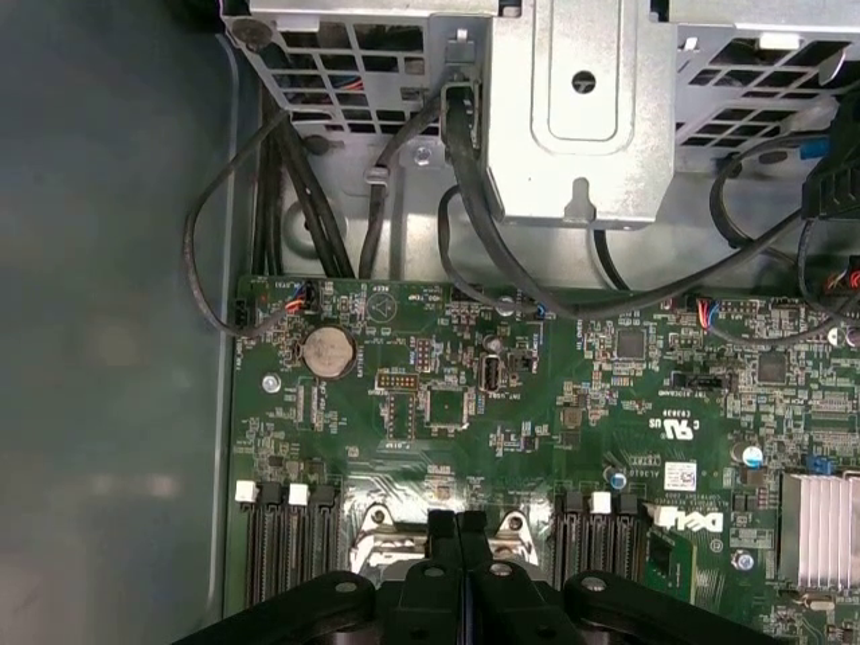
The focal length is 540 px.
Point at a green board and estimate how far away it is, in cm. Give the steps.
Pixel: (464, 406)
Edge pixels: (232, 442), (841, 474)
Size in the image = sqrt((841 - 232)^2 + (474 - 442)^2) = 610 px
Real size: about 24.7 cm
Distance from the camera = focal length * real size / size in the image = 540 * 24.7 / 610 = 21.9 cm
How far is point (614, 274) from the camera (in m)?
0.219
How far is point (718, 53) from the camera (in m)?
0.152
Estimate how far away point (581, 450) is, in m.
0.216
